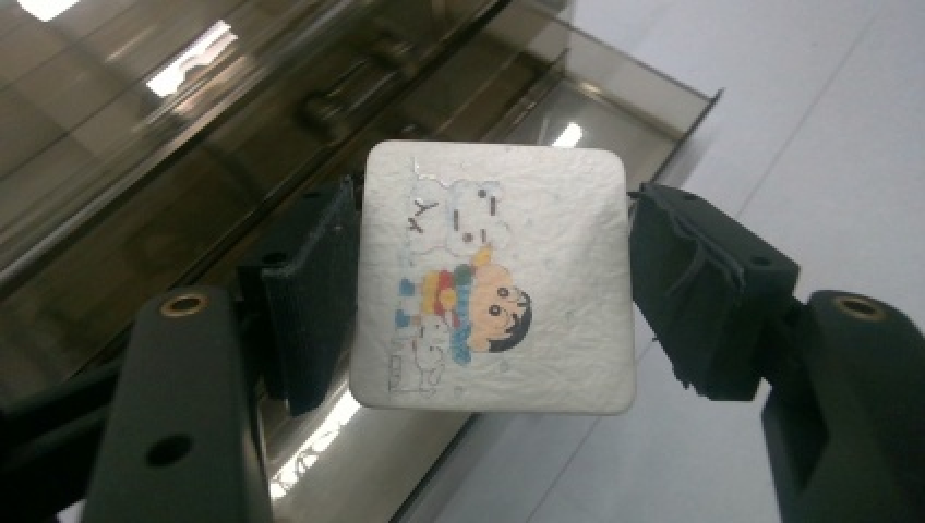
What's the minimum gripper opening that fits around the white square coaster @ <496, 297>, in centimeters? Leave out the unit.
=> 5.5
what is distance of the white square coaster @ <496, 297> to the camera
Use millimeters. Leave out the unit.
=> 95
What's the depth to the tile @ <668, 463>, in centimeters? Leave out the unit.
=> 15.3
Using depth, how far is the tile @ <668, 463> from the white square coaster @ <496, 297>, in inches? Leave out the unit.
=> 4.0
